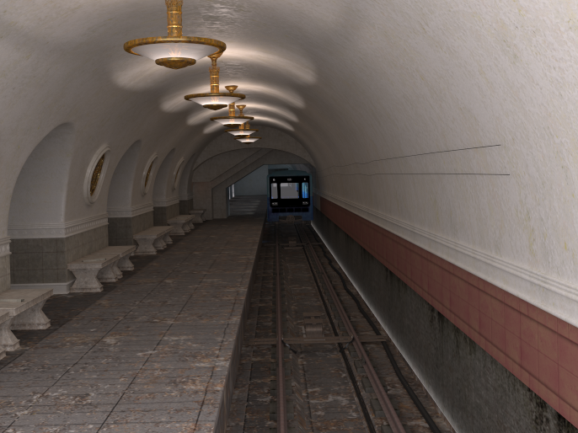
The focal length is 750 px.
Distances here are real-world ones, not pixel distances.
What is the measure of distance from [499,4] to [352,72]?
5232 millimetres

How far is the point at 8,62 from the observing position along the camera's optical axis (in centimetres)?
784

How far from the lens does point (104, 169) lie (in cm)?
1498

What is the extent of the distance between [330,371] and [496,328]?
557 cm

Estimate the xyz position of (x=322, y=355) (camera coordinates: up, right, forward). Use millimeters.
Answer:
(-2376, 567, 12872)

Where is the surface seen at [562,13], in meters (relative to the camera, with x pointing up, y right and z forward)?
(1.01, 1.35, 3.67)

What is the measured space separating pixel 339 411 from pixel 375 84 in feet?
14.0

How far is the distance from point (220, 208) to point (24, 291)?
24.1m

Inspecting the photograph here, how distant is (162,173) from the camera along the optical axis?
24.7 metres

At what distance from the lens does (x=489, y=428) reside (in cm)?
737

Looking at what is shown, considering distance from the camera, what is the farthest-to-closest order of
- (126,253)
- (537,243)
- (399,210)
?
(126,253) → (399,210) → (537,243)

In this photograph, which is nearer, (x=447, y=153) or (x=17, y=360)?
(x=447, y=153)

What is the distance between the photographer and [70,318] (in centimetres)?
1065

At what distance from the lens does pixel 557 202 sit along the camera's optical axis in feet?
16.1

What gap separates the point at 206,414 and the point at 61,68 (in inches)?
200

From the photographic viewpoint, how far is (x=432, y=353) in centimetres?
996

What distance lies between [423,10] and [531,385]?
116 inches

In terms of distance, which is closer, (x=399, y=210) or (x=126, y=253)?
(x=399, y=210)

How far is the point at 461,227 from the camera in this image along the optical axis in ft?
25.2

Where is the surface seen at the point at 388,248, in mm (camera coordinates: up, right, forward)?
(-539, 1713, 12875)

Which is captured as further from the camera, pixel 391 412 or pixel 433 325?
pixel 433 325

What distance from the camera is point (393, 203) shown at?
475 inches

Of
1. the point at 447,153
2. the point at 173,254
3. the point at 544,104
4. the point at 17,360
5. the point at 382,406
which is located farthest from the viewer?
the point at 173,254
